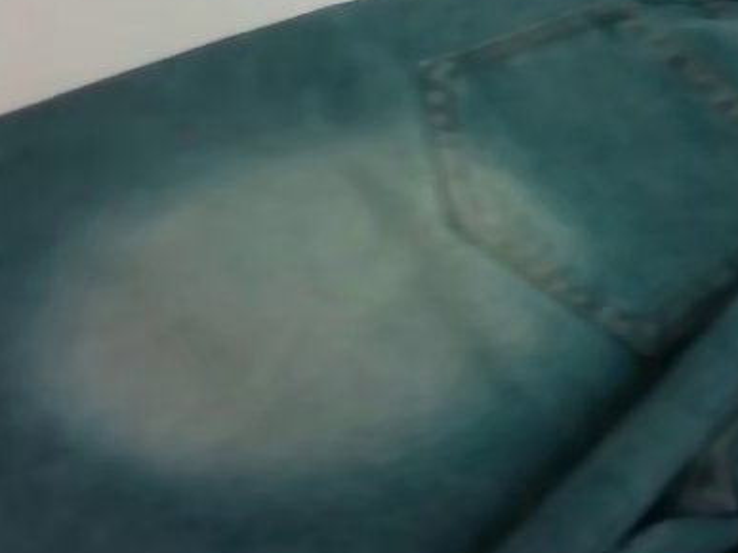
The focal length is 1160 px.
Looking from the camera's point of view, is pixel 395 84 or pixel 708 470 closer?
pixel 708 470

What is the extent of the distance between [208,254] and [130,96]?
5.7cm

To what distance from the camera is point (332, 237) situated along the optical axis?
0.316 m

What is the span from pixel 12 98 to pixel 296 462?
0.422 ft

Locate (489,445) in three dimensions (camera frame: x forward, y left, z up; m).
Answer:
(0.289, -0.030, -0.042)

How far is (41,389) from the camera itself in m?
0.265

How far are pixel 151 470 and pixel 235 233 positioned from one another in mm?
72

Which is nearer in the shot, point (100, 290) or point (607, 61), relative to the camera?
point (100, 290)

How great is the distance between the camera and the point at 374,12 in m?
0.376

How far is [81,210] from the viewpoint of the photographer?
0.975ft

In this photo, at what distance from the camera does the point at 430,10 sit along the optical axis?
385 mm

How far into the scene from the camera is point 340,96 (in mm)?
349

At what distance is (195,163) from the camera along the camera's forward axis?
317 millimetres

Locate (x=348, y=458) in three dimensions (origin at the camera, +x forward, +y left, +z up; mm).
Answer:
(277, 5, -43)

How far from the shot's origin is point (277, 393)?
282 mm

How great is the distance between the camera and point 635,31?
1.340 ft

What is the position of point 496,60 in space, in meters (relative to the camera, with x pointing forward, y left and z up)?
(0.379, -0.042, 0.071)

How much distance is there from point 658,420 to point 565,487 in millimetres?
32

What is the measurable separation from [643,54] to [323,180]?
0.142m

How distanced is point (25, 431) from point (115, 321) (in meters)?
0.035
